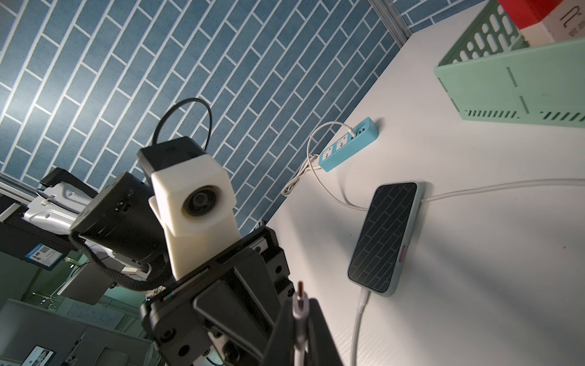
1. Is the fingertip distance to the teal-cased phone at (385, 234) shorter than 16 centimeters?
No
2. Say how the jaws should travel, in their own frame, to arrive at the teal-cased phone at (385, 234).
11.9 centimeters to the right, 8.5 centimeters down, 16.0 centimeters forward
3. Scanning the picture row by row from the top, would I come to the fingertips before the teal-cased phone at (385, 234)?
No
